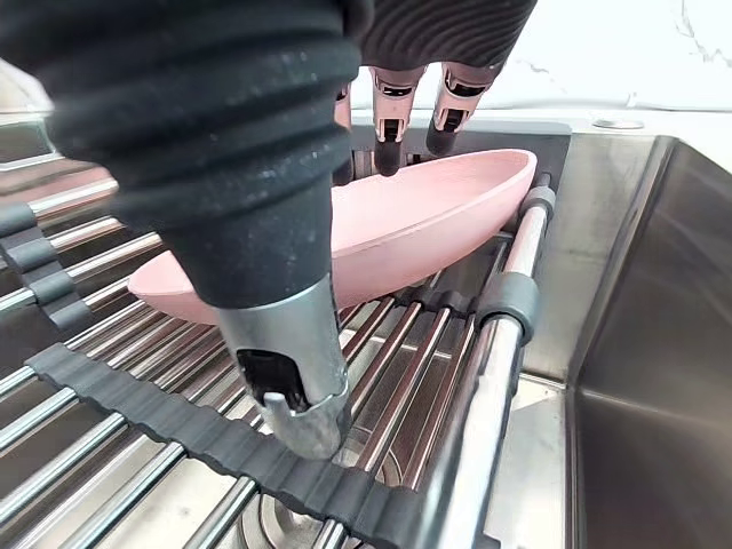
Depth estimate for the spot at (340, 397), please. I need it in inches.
2.9
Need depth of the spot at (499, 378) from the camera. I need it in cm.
7.6
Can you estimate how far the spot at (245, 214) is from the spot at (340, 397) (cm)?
4.4
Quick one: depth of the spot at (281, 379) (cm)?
6.4
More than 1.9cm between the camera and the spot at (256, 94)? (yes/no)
yes
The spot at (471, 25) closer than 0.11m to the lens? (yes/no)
yes
